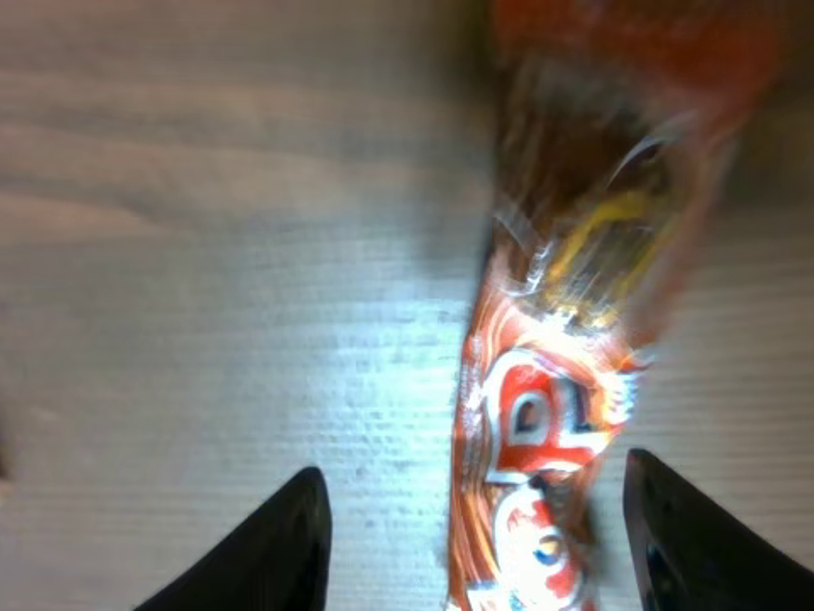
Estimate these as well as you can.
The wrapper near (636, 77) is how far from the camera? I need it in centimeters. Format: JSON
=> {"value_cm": 10}
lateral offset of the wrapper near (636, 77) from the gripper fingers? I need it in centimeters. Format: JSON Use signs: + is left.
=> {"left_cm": -3}
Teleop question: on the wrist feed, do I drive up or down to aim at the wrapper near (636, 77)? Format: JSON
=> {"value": "up"}
